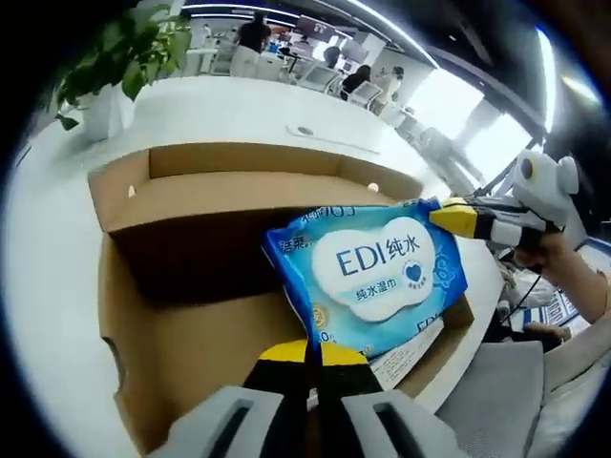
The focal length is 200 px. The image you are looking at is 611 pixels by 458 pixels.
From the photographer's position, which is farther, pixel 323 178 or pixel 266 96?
pixel 266 96

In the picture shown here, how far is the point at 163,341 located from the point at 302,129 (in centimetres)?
49.0

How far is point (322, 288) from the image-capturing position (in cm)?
12.7

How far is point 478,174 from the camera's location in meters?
2.74

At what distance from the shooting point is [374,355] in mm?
124

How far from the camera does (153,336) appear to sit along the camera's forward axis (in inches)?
4.64

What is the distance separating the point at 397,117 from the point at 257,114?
13.562 feet

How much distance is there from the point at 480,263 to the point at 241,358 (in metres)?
0.67

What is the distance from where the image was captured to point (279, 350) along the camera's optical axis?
0.305 feet

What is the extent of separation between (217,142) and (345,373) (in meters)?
0.26

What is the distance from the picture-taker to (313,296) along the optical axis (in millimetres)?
125

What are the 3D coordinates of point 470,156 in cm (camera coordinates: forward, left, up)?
(289.2, -318.5, 189.7)

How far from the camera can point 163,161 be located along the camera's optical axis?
174 millimetres

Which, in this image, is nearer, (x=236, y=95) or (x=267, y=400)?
(x=267, y=400)

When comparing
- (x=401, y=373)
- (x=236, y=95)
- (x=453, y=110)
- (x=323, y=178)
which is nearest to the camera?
(x=401, y=373)

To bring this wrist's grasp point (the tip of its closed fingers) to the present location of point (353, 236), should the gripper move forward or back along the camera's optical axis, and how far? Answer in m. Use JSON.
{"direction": "forward", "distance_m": 0.019}

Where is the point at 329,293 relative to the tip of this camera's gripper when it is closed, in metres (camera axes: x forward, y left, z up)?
(0.002, -0.012, 0.022)

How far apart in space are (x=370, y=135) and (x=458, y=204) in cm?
60.3

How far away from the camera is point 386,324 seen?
12.9 cm

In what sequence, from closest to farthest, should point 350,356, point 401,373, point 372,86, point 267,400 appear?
point 267,400 < point 350,356 < point 401,373 < point 372,86

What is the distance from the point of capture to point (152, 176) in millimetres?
174

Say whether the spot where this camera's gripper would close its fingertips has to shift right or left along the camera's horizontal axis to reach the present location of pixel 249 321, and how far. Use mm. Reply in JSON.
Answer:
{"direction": "left", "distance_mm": 57}

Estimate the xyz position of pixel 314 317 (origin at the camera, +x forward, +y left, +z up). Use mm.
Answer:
(122, 0, -43)

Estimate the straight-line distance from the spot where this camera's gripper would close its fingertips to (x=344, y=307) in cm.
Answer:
2.5

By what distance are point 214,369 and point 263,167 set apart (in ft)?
0.80

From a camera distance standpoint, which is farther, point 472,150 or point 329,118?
point 472,150

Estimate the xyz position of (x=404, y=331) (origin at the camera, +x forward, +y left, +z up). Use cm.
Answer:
(13.5, -6.9, -6.3)
